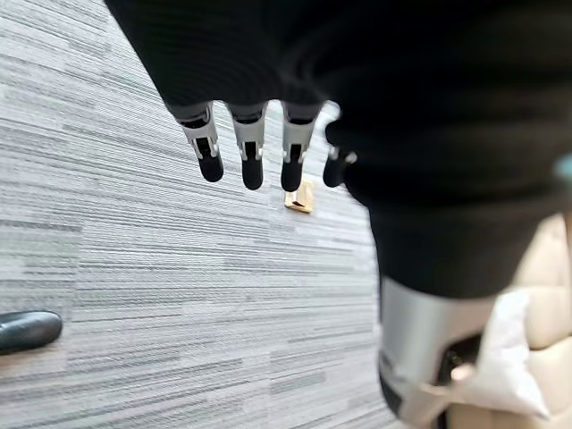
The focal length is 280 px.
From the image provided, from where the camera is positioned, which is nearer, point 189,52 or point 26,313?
point 189,52

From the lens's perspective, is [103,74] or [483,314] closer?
[483,314]

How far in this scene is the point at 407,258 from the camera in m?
0.06

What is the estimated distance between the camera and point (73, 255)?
546 mm

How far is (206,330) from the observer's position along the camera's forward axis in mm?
679

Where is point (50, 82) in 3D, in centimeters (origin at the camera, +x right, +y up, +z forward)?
(-48.5, 29.9, 55.6)

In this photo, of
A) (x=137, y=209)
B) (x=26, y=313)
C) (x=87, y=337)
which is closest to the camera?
(x=26, y=313)

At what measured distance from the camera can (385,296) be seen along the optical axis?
2.66 inches

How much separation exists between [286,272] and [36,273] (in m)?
0.55

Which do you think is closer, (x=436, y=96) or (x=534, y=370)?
(x=436, y=96)

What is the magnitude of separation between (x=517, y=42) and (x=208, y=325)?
735 millimetres

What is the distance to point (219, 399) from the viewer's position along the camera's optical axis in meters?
0.68

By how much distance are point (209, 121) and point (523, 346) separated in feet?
4.11

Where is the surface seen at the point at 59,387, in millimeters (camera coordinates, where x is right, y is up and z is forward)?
(-427, -285, 510)

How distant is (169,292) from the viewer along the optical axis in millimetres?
639

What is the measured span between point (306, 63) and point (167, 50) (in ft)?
0.12

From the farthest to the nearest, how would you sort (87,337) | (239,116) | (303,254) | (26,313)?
(303,254) > (87,337) > (26,313) > (239,116)

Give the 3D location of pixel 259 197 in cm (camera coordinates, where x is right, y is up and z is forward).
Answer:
(-9.6, 10.0, 80.6)

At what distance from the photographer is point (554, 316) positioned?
3.434ft

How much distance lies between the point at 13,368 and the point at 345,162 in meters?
0.67

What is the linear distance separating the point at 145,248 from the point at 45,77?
1.273 feet

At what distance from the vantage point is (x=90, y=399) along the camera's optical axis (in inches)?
21.07

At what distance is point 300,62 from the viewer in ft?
0.21
